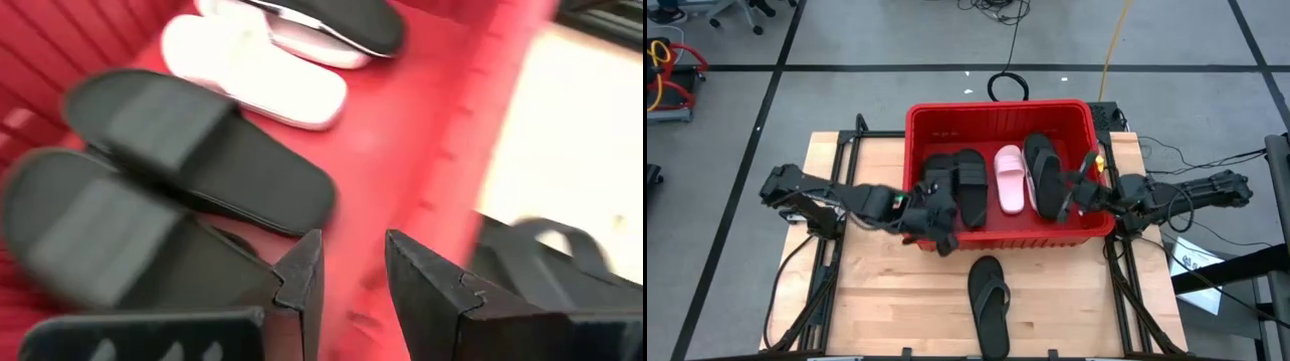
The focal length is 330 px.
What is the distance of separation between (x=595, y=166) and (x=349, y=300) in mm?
340

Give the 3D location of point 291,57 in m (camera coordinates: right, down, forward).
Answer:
(-0.039, -0.154, 0.393)

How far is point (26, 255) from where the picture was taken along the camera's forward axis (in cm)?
23.4

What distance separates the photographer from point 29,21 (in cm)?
30.2

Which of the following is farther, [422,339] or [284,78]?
[284,78]

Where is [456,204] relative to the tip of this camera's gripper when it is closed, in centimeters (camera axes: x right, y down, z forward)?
(5.3, -0.9, 4.6)

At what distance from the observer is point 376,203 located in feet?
1.198

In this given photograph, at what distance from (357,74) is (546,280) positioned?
0.311 meters

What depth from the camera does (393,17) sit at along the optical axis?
0.406 metres

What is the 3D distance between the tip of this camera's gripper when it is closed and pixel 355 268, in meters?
0.241

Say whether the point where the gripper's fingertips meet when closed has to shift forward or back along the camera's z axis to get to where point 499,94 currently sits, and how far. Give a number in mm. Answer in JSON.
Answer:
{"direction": "forward", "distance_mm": 69}

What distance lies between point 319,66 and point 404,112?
12.8cm

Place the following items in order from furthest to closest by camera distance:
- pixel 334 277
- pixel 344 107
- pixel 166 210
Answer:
pixel 344 107 > pixel 334 277 > pixel 166 210

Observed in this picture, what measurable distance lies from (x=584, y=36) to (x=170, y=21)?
1.927ft

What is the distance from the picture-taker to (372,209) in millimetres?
363

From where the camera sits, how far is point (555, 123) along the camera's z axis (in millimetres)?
411

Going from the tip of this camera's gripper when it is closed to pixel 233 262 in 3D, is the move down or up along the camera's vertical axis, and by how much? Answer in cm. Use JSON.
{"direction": "down", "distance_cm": 5.1}

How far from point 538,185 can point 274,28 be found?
1.229 ft

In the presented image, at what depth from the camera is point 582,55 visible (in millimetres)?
449

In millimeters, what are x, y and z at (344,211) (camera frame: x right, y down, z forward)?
(24, 30, 363)

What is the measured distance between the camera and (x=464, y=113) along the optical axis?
0.183 m

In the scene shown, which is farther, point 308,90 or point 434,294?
point 308,90

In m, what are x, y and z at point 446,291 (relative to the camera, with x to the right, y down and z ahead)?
(0.025, 0.022, 0.065)

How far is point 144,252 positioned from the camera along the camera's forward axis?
23.4 cm

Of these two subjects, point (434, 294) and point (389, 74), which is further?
point (389, 74)

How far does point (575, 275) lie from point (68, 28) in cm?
57.7

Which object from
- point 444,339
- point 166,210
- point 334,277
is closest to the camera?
point 444,339
